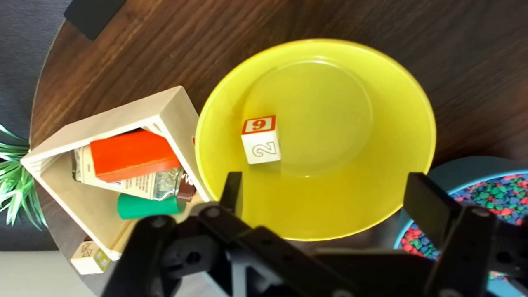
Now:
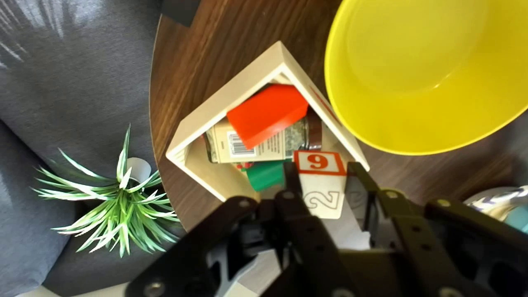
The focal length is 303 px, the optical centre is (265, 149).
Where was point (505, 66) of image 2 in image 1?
[371, 182]
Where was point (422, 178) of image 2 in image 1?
hidden
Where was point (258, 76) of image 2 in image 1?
[135, 117]
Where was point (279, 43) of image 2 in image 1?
[178, 88]
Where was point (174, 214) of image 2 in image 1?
hidden
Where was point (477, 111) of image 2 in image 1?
[338, 212]
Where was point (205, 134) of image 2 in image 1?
[72, 152]
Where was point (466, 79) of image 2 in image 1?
[342, 179]
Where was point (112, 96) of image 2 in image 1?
hidden
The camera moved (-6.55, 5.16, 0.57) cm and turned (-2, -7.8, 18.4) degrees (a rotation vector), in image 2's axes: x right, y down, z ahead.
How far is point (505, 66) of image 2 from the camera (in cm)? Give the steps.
In image 1: (371, 182)
Lens distortion: small
With the camera's turn undone = (371, 182) rotated by (2, 7.8, -18.4) degrees = (423, 129)
Disparity in x = 423 − 505 = -82 px
Pixels from centre = 423 − 265 = 158 px
Depth = (focal length × move right − pixels from centre × move ahead) ÷ disparity = (303 × (-6.55) − 158 × 0.57) ÷ (-82) = (-1984.65 − 90.06) ÷ (-82) = -2074.71 ÷ (-82) = 25.3 cm
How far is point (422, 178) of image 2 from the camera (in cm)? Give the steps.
In image 1: hidden, so can't triangulate
Estimated depth ≈ 37.1 cm
